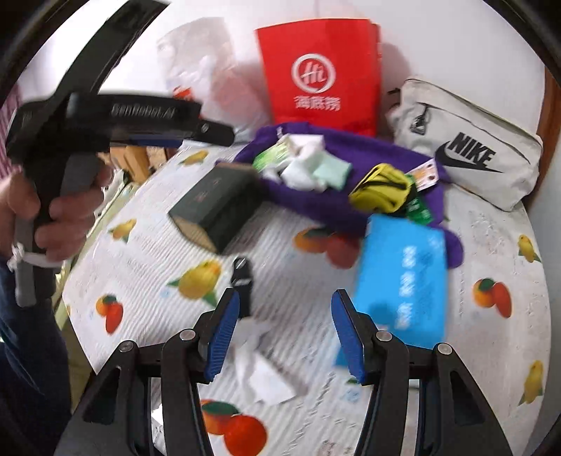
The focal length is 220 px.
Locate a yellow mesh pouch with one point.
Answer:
(380, 189)

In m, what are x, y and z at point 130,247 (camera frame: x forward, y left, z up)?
(0.313, 0.277, -0.016)

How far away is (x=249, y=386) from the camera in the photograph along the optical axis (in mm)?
171

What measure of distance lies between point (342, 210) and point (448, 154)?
0.819ft

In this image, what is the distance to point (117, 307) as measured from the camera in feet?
0.790

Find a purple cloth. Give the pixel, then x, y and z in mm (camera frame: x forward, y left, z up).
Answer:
(354, 147), at (384, -137, 179)

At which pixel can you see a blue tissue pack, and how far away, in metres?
(403, 277), 0.161 metres

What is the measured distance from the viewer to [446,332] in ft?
0.553

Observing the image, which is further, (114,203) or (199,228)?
(114,203)

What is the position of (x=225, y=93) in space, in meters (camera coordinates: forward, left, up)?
(0.369, 0.125, 0.306)

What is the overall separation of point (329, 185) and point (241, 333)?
0.239 metres

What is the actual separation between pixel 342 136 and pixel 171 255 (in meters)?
0.378

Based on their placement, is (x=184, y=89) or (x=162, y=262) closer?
(x=162, y=262)

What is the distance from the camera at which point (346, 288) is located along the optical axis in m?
0.228

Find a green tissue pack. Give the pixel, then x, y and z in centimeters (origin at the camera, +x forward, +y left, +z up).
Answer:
[270, 158], at (32.6, 2.3, 12.8)

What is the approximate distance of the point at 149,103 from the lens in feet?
0.247

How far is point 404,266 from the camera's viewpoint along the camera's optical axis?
16.7 centimetres

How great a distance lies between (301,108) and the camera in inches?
15.65

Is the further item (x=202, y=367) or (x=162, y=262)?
(x=162, y=262)

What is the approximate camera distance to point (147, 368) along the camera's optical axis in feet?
0.198

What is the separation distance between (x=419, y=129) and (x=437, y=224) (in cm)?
21.0
